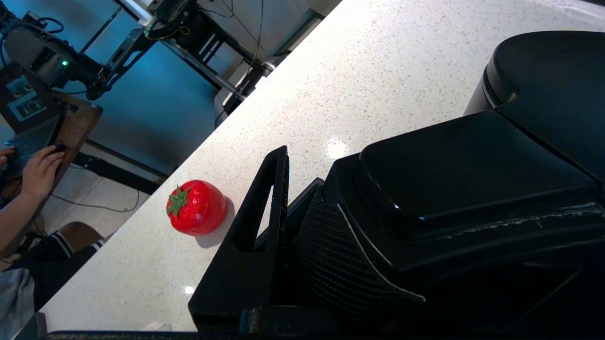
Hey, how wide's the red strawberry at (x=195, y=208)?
Around 81 millimetres
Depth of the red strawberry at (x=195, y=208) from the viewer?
Around 404 millimetres
